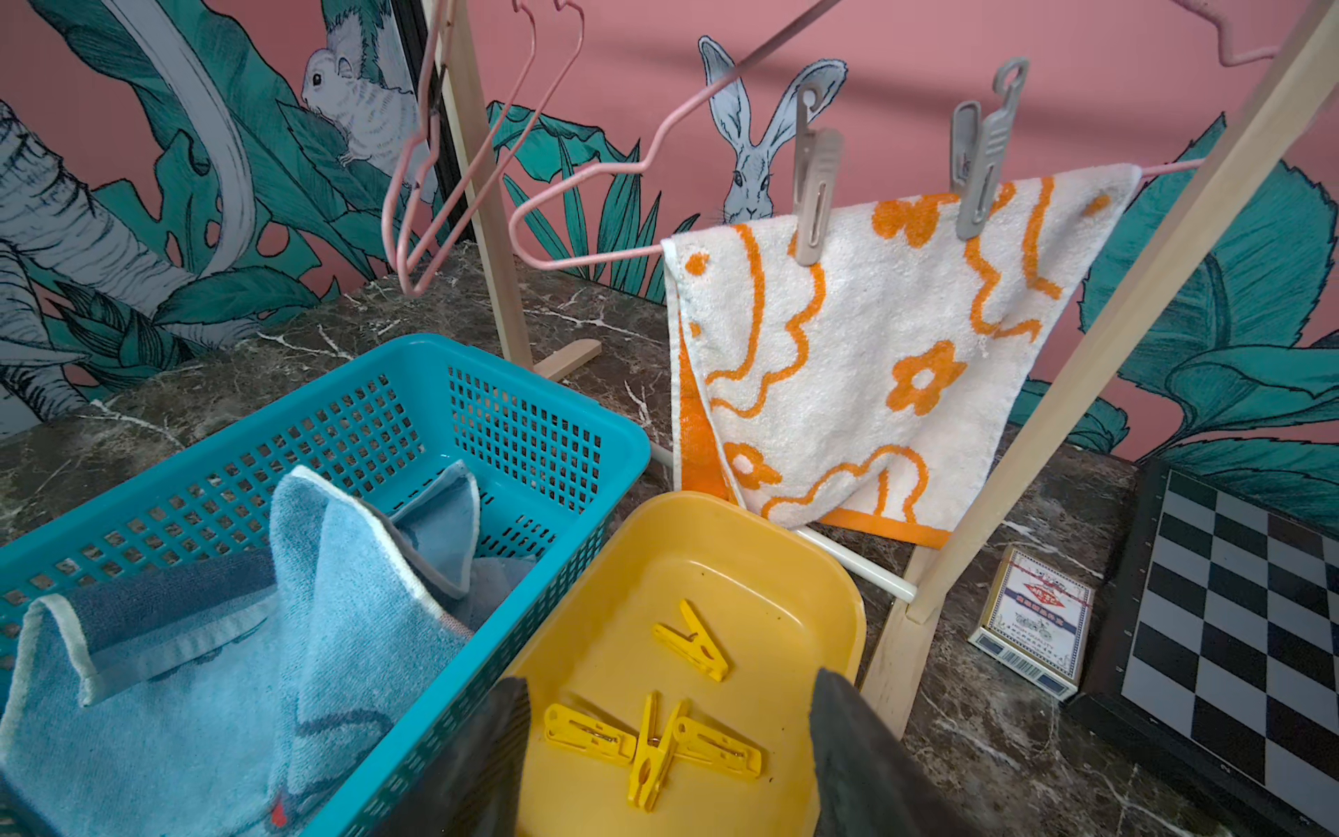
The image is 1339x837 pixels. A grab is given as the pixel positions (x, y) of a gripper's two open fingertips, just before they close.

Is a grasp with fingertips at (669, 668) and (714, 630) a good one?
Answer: Yes

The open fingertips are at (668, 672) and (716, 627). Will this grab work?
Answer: Yes

